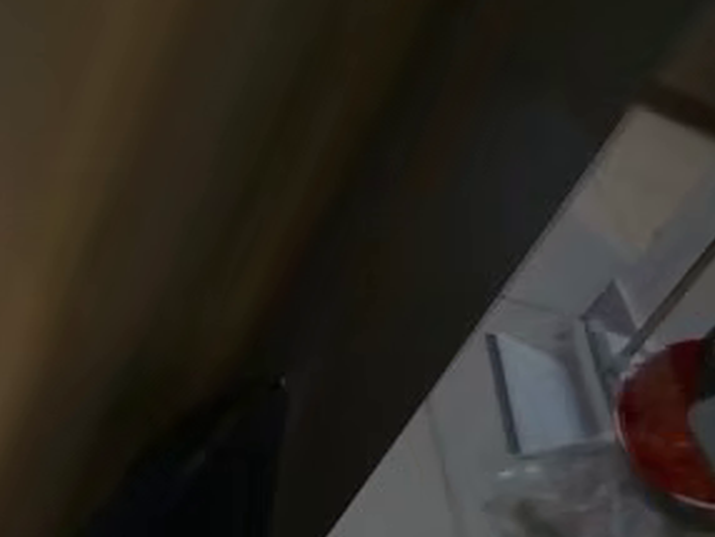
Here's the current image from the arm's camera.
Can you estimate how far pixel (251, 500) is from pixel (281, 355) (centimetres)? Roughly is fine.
about 2 cm
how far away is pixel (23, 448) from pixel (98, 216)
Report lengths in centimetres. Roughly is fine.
about 3 cm
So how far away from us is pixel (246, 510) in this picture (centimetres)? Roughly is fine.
about 9 cm
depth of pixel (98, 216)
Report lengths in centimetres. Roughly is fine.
about 8 cm
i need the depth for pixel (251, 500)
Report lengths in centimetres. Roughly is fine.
about 9 cm
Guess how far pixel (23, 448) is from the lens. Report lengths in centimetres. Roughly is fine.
about 9 cm
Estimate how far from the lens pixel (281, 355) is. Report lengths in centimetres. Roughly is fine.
about 11 cm
